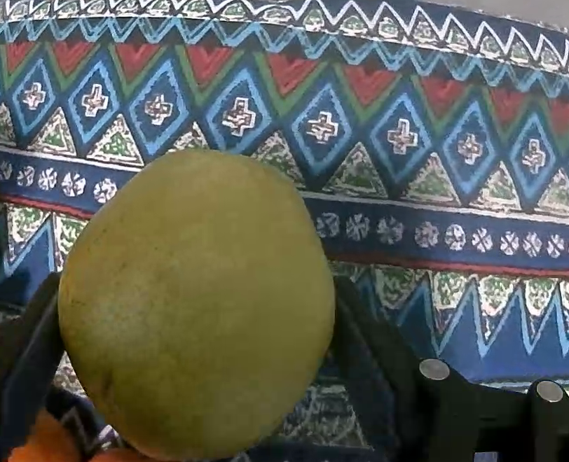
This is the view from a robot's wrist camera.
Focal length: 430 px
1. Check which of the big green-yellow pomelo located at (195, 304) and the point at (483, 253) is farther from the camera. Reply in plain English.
the point at (483, 253)
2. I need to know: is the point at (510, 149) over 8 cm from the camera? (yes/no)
yes
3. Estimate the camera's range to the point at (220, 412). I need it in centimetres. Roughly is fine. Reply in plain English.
About 8 cm.
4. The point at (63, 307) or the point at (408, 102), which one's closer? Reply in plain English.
I'd say the point at (63, 307).
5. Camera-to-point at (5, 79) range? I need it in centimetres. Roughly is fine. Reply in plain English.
It's roughly 18 cm from the lens.
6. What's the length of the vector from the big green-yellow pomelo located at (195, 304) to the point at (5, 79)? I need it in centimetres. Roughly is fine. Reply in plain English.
Close to 19 cm.
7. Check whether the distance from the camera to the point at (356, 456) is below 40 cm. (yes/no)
yes
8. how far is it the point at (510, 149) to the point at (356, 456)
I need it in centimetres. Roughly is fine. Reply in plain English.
I get 15 cm.
